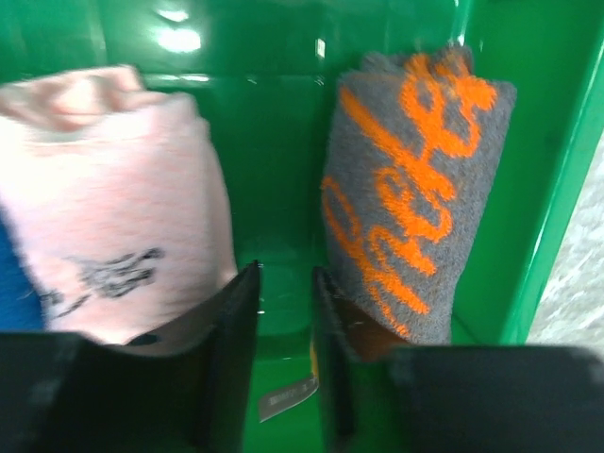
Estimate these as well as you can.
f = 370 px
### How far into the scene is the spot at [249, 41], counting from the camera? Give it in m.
0.133 m

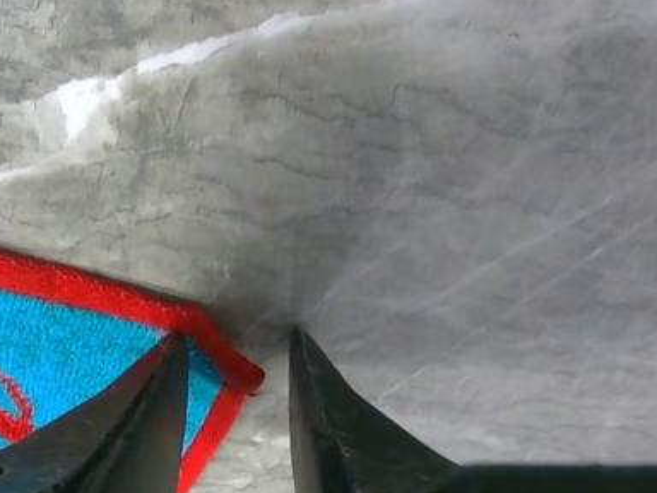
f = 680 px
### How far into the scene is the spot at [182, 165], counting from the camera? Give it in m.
0.116 m

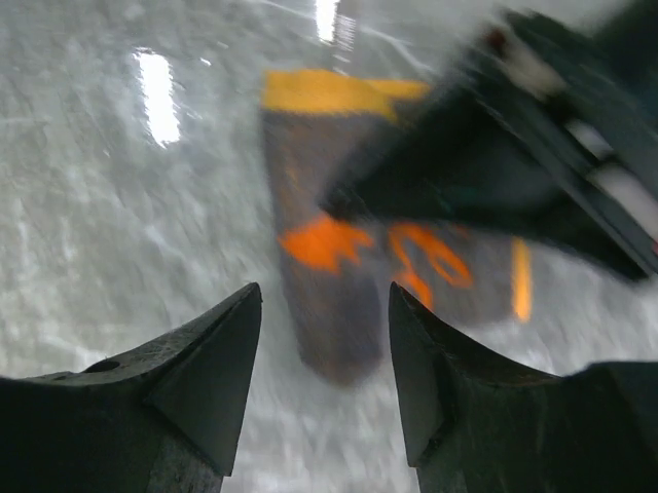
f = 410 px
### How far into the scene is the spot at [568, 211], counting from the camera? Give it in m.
0.137 m

